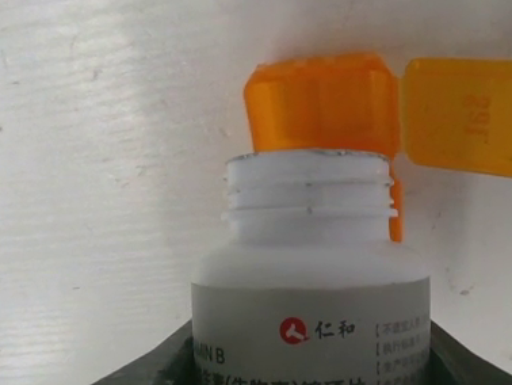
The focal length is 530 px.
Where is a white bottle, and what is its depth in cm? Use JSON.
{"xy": [310, 307], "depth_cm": 9.2}
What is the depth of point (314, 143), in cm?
13.3
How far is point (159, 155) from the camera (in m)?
0.17
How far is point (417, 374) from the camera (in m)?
0.10
